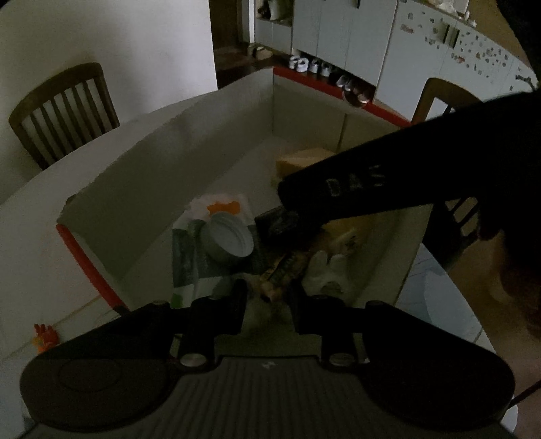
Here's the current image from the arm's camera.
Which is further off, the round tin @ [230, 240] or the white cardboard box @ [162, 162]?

The white cardboard box

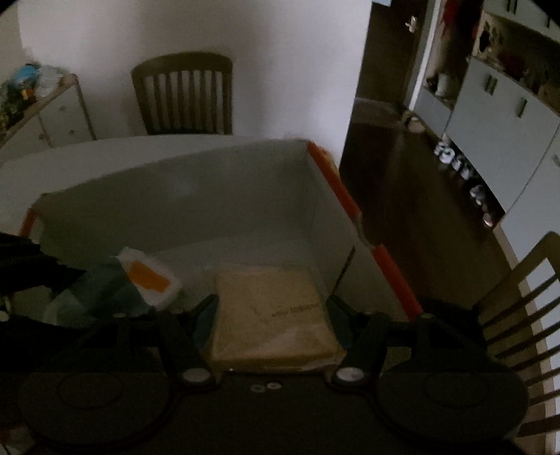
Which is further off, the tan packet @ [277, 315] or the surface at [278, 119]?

The surface at [278, 119]

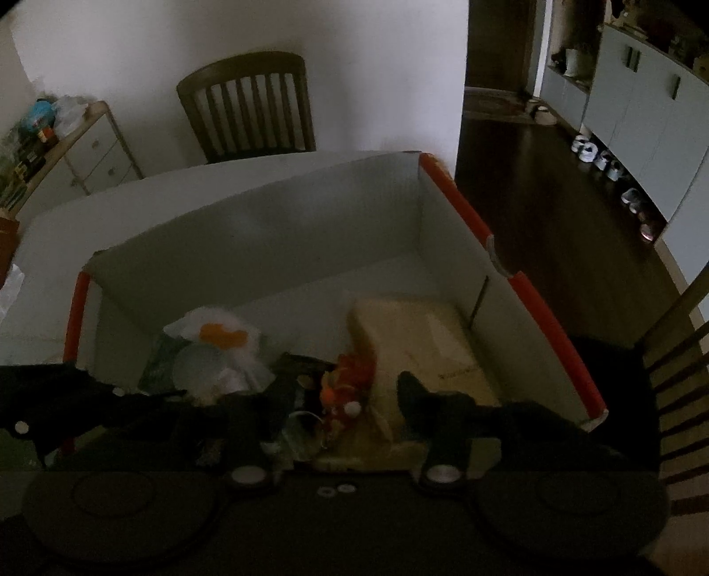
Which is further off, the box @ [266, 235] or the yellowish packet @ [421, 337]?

The box

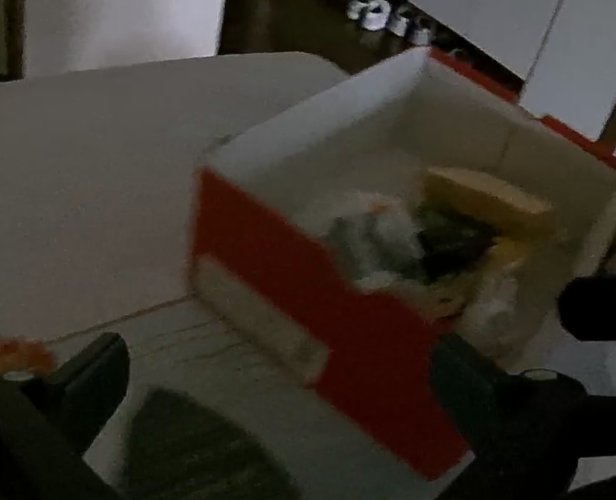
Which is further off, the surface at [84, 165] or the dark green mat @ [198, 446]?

The surface at [84, 165]

